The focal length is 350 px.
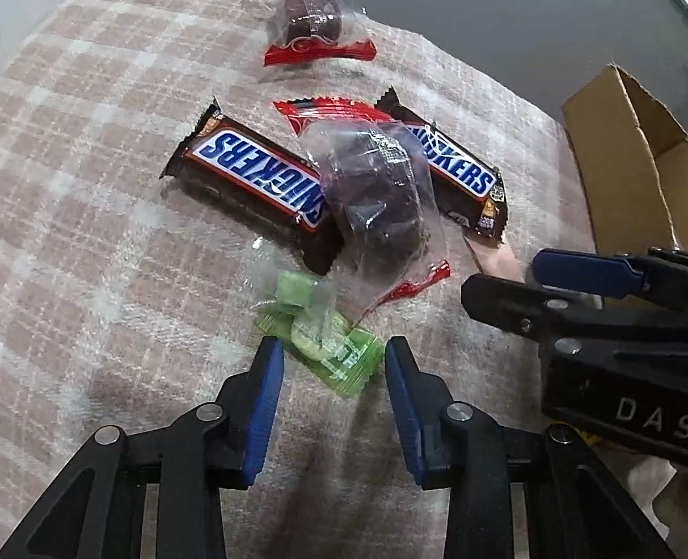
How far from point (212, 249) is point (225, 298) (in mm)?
19

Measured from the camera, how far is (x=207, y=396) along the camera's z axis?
4.35 inches

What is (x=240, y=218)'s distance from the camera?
0.129 metres

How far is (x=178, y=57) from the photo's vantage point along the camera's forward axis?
0.134 metres

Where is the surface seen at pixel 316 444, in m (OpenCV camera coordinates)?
(-0.010, 0.060, 0.118)

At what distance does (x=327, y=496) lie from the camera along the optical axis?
0.372 ft

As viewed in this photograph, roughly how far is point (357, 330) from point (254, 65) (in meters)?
0.134

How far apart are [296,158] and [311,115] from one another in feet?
0.068

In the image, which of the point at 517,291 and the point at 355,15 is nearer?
the point at 517,291

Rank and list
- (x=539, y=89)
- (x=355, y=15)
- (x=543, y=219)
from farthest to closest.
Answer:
1. (x=539, y=89)
2. (x=543, y=219)
3. (x=355, y=15)

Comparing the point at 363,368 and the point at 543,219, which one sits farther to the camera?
the point at 543,219

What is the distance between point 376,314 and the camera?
135 millimetres

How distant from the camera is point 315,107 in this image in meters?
0.107

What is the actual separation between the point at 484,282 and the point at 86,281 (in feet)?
0.493

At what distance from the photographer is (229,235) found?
4.97 inches

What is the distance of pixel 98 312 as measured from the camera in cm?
10.5

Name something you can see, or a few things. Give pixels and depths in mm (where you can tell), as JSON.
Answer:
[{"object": "open cardboard box", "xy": [624, 174], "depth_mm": 155}, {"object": "plaid cloth", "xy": [29, 220]}, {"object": "green candy", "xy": [336, 347], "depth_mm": 126}, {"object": "clear-wrapped chocolate cake", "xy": [375, 194]}]

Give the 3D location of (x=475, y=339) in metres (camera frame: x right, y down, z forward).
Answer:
(0.058, 0.027, 0.145)
